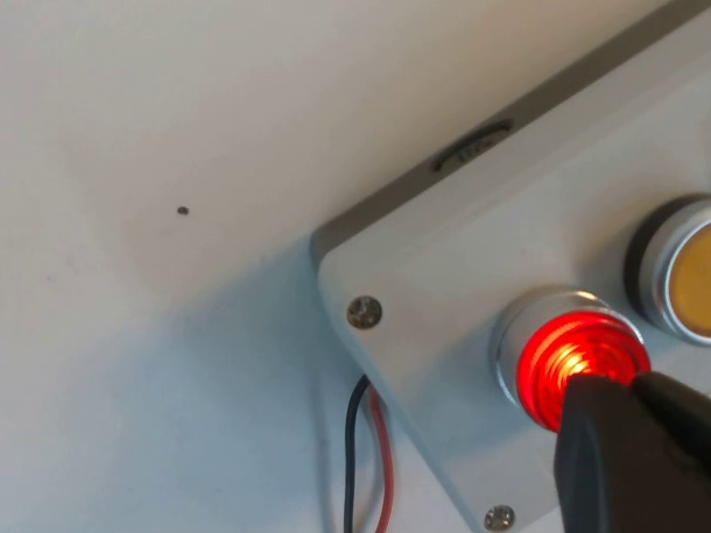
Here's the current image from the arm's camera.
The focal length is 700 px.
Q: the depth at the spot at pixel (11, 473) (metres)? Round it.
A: Approximately 0.21 metres.
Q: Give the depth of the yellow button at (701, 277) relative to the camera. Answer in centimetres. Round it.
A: That's 14 centimetres.
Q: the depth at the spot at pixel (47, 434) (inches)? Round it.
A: Roughly 8 inches from the viewpoint.
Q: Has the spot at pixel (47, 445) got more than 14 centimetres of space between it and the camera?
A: Yes.
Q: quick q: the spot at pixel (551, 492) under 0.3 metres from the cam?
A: Yes.
